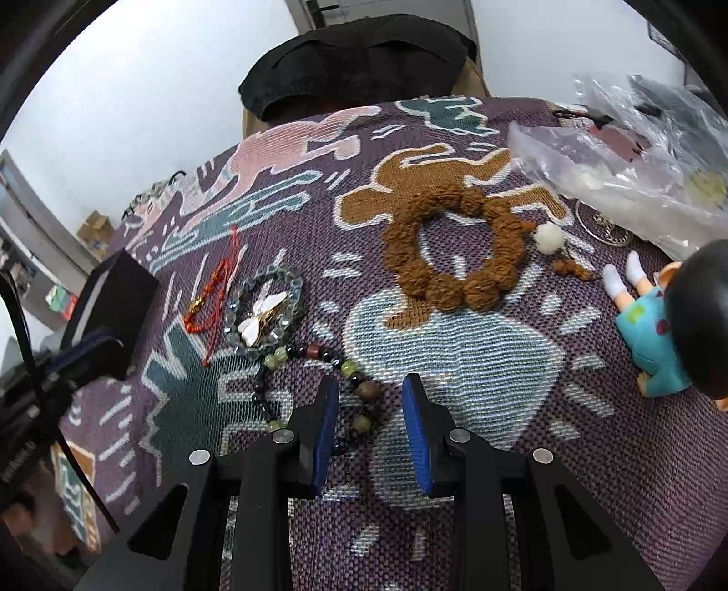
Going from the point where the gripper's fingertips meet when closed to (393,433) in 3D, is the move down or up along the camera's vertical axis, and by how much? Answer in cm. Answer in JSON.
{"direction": "down", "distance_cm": 1.8}

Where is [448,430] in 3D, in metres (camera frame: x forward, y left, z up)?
(0.082, -0.026, -0.038)

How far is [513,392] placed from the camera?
11.2 centimetres

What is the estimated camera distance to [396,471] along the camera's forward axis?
0.355 ft

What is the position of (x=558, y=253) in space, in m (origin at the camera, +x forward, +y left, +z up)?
(0.140, -0.116, 0.036)

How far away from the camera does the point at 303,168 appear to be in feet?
0.874

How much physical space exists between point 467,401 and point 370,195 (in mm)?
166

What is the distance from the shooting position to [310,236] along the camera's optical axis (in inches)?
7.95

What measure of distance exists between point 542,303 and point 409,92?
0.467 metres

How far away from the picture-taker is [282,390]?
5.61 inches

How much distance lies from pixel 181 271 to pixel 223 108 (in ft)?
5.125

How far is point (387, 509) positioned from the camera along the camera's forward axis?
100 millimetres

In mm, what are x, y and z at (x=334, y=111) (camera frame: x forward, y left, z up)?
(469, 71, 420)

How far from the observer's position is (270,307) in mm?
166

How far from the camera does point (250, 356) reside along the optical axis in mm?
151

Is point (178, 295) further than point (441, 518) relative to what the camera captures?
Yes

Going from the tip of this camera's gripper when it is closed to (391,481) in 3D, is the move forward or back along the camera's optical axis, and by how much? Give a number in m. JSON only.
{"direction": "back", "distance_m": 0.023}

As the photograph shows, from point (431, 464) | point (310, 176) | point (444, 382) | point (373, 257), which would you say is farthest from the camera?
point (310, 176)

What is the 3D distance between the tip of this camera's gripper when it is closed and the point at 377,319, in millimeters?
39

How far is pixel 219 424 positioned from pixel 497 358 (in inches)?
6.16

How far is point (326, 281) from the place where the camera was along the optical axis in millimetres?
173

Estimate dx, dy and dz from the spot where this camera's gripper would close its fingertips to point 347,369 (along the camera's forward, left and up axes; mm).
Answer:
(4, 11, 9)

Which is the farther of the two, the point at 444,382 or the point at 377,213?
the point at 377,213

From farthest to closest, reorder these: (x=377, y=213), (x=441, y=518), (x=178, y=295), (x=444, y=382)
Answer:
(x=178, y=295), (x=377, y=213), (x=444, y=382), (x=441, y=518)

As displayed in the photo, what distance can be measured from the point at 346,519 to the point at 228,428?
0.084m

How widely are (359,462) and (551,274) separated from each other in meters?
0.143

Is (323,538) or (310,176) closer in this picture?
(323,538)
